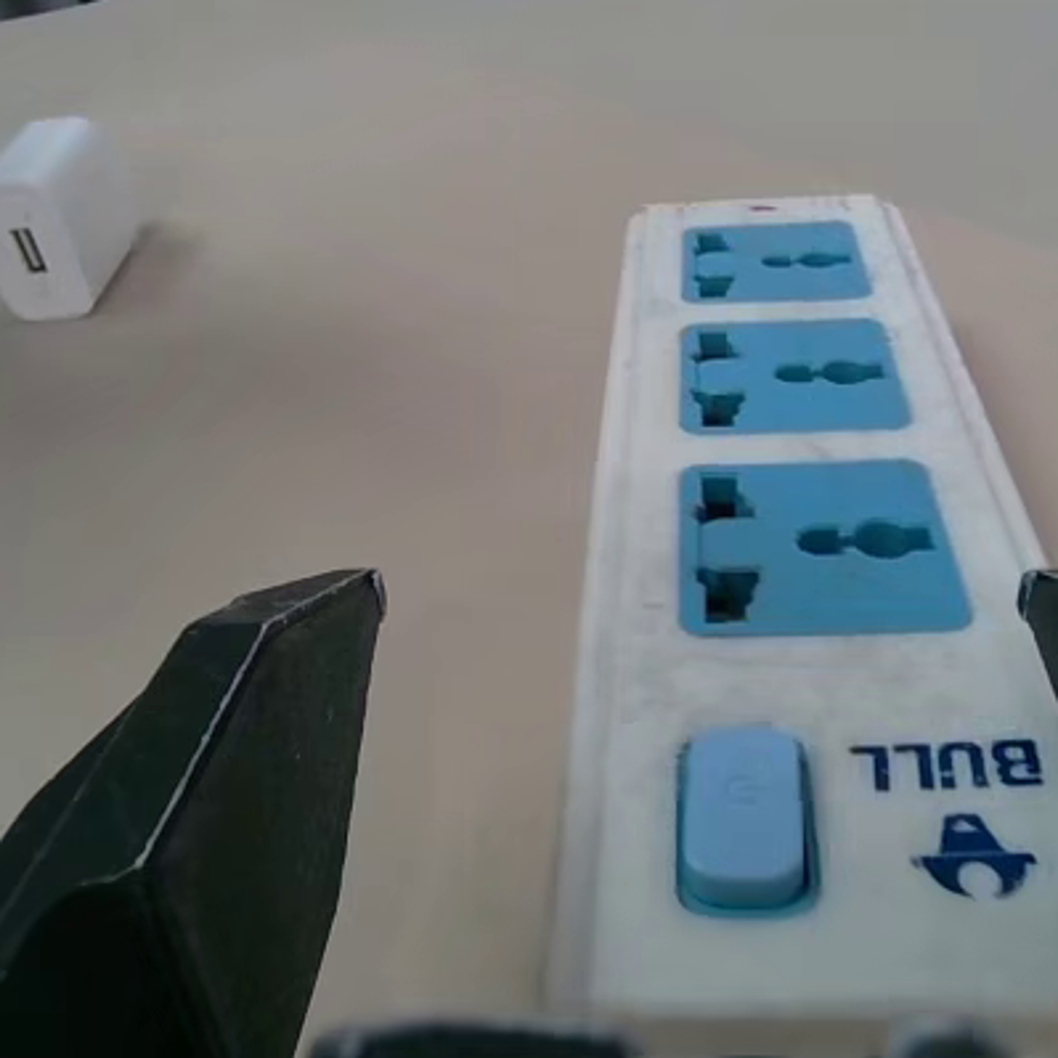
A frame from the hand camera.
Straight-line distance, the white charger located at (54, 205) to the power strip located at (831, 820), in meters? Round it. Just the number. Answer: 0.25
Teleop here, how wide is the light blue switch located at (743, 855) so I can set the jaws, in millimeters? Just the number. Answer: 11
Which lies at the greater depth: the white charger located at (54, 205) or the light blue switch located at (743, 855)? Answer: white charger
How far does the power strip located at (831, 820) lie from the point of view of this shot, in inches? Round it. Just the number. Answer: 4
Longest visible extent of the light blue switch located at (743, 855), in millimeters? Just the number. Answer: 18
